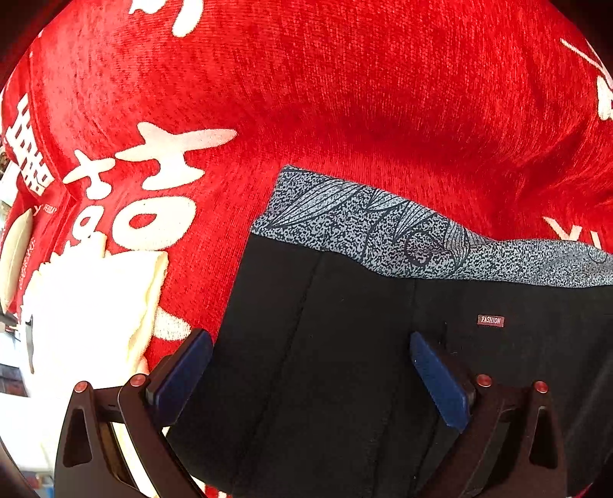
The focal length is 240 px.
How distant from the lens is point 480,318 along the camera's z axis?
4.44 inches

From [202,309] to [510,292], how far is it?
21.0 centimetres

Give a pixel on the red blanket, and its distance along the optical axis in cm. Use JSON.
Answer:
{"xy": [345, 95], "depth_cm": 13.7}

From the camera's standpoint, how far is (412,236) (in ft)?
0.41

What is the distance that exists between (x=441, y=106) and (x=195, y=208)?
21.5cm

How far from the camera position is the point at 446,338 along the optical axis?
11.0cm

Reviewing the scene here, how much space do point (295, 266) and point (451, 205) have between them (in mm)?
128

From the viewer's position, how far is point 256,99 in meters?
0.15

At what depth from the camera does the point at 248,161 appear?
20.3 centimetres

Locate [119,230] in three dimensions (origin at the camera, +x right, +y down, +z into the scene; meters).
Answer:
(-0.216, -0.036, 0.209)

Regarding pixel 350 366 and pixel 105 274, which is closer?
pixel 350 366

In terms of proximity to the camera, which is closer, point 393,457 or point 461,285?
point 393,457

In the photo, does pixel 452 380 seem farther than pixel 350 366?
No

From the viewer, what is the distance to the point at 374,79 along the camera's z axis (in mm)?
119

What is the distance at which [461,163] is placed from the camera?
150 mm

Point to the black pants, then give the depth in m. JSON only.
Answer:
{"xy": [345, 363], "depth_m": 0.111}

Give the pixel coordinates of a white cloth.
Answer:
[88,306]

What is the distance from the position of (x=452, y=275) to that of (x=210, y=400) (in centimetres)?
15.2

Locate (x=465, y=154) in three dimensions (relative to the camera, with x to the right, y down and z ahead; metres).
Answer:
(0.122, -0.083, 0.142)

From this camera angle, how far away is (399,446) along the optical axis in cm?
9.0
